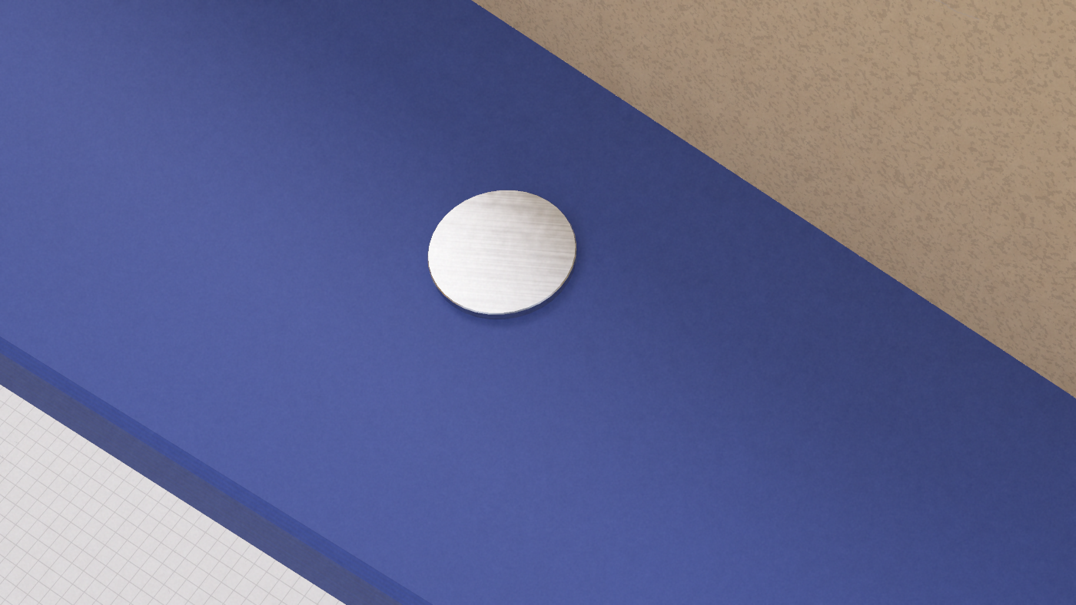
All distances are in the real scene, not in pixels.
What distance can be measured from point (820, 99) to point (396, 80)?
0.289 ft

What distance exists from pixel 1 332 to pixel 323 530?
7.2 cm

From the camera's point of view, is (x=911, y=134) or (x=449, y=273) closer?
(x=911, y=134)

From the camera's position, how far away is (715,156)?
0.252 m

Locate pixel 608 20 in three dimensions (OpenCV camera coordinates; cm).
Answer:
(1.2, -4.9, 24.7)

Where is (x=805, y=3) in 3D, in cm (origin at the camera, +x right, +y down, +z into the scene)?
(3.8, -4.3, 20.4)

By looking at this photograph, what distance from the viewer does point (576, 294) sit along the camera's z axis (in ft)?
0.790

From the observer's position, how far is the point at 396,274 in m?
0.247

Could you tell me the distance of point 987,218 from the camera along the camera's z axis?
0.680ft

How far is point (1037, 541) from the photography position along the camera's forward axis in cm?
21.1

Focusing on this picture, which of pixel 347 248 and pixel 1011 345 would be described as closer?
pixel 1011 345

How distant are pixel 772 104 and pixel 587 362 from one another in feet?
0.168

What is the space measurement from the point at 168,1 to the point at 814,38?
14.1 cm

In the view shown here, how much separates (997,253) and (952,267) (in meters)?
0.012

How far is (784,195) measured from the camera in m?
0.244

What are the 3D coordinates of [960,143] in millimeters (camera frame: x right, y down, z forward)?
(59, -22, 200)

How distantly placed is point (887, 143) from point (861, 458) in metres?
0.049

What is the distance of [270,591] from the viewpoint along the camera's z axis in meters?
1.171

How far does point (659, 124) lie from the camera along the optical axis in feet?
0.848

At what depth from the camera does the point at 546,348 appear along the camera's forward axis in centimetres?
23.6
